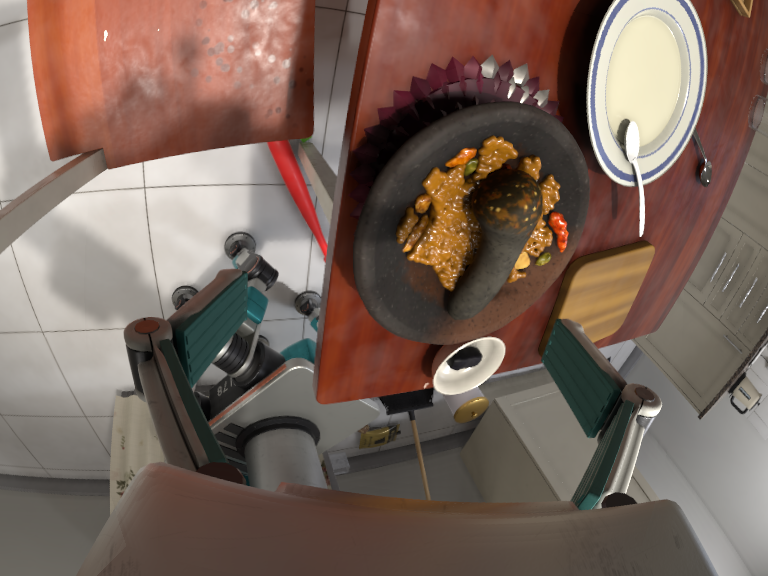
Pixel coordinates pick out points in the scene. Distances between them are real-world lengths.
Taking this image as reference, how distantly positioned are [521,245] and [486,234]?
29 mm

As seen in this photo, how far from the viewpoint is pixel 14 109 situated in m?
0.58

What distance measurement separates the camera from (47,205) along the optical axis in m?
0.33

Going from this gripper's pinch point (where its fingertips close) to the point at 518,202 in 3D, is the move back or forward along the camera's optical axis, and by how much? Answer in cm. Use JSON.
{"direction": "forward", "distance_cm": 7.2}

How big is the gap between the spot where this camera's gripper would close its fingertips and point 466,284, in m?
0.15

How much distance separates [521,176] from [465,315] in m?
0.13

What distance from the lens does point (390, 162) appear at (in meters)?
0.23

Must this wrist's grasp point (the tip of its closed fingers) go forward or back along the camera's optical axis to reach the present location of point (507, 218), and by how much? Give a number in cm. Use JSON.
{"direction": "forward", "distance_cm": 7.7}

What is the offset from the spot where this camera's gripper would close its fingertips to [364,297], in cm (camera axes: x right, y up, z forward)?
(-2.3, 0.7, 11.1)

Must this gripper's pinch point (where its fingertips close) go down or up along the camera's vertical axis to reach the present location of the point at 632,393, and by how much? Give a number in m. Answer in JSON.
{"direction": "down", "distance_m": 0.024}

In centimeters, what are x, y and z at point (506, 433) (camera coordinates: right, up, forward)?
(63.6, -75.6, 181.5)

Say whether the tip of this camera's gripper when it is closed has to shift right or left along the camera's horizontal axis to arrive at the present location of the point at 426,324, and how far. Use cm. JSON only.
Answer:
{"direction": "right", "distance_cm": 2.9}

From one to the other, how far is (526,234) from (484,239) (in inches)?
1.41

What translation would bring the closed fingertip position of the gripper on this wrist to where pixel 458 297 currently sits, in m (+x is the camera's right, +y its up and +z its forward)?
(0.054, 0.006, 0.147)

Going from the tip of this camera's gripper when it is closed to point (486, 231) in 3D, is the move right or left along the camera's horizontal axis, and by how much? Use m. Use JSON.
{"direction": "right", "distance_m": 0.067}

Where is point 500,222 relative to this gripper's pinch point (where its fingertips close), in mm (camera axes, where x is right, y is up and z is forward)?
(72, 59, 81)

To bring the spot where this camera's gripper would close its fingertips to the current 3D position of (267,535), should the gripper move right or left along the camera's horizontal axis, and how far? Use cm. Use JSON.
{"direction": "left", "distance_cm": 2.4}

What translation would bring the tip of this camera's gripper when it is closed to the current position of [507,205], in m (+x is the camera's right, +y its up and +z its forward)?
(0.075, 0.070, 0.074)

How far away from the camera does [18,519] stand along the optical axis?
110.1 centimetres

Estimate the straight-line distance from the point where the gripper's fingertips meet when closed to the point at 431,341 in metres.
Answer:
0.17
